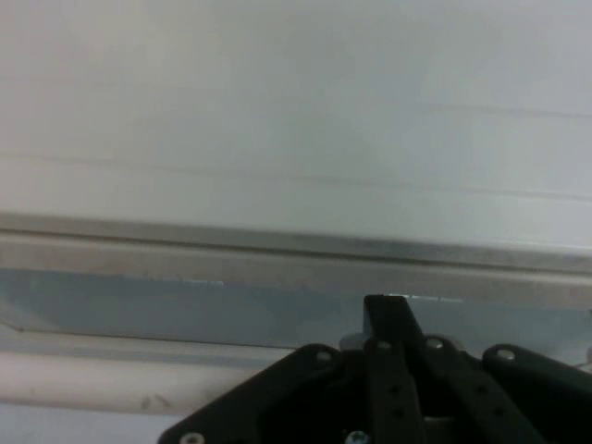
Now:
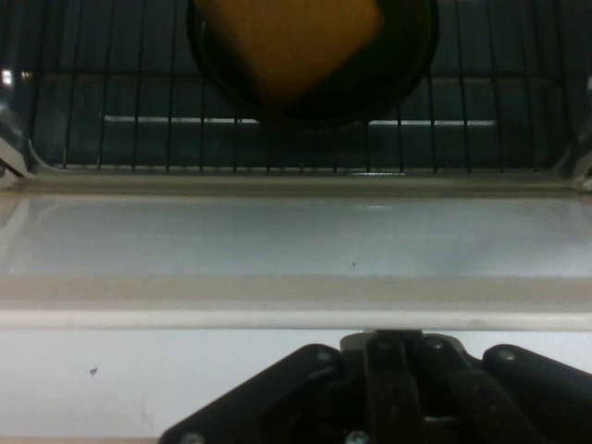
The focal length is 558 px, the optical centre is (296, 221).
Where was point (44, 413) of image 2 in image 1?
out of view
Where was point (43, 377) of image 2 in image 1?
out of view
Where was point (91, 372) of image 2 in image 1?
out of view
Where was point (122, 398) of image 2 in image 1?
out of view
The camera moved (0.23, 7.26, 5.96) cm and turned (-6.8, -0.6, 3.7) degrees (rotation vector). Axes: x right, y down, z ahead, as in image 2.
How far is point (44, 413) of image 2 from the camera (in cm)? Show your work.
In image 1: out of view, so can't triangulate
Depth ≈ 38.1 cm
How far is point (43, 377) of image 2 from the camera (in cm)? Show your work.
In image 1: out of view, so can't triangulate
Depth ≈ 38.7 cm
